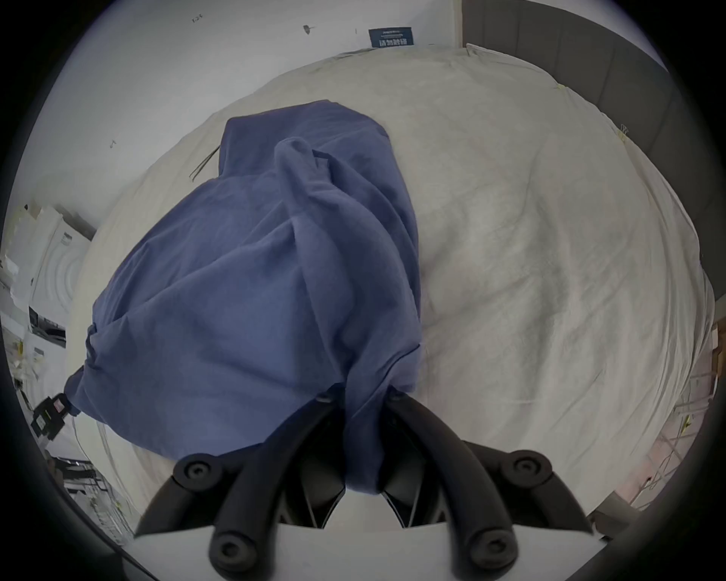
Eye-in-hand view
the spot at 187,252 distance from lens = 171 mm
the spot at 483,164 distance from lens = 153 mm
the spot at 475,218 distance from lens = 138 mm
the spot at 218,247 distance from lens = 163 mm
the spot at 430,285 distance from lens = 128 mm
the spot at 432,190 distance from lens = 151 mm
